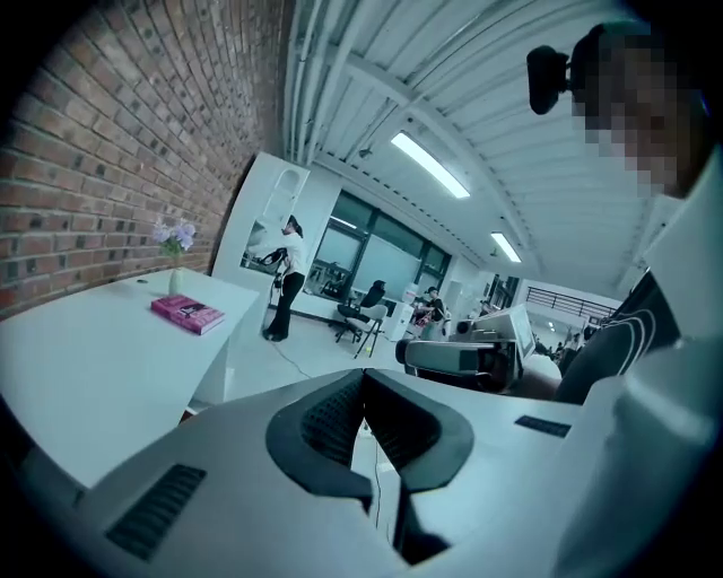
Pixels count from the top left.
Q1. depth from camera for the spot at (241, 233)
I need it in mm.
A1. 1443 millimetres.

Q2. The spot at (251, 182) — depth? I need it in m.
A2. 1.362 metres.

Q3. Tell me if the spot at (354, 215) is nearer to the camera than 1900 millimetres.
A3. No.

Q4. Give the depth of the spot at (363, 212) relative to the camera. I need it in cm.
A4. 361.9 centimetres.

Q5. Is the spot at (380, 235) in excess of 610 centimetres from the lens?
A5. No.

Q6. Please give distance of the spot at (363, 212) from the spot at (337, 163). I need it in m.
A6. 1.187 metres.

